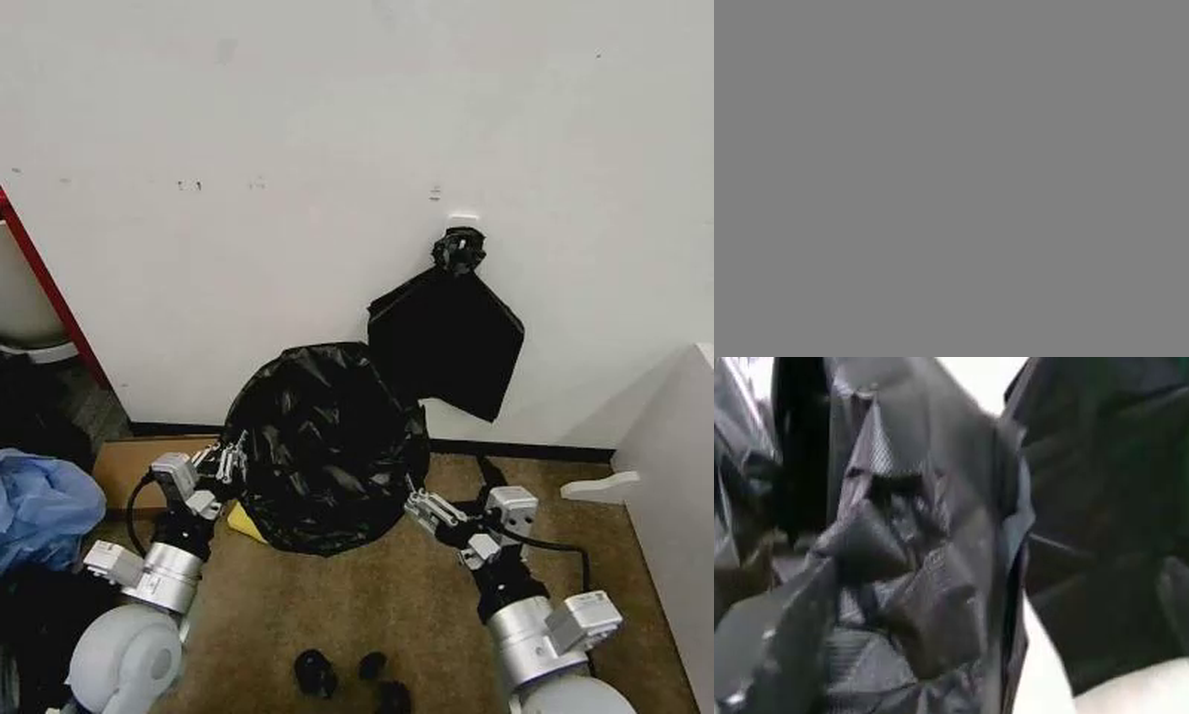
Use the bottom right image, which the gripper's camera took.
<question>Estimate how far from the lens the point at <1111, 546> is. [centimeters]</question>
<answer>44.5 cm.</answer>
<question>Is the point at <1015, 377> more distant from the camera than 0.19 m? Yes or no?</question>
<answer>Yes.</answer>
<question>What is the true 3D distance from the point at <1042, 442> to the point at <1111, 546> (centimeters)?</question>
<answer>10.8 cm.</answer>
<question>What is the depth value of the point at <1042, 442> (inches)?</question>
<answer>16.8 in.</answer>
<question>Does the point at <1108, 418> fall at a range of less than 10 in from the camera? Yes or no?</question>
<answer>No.</answer>
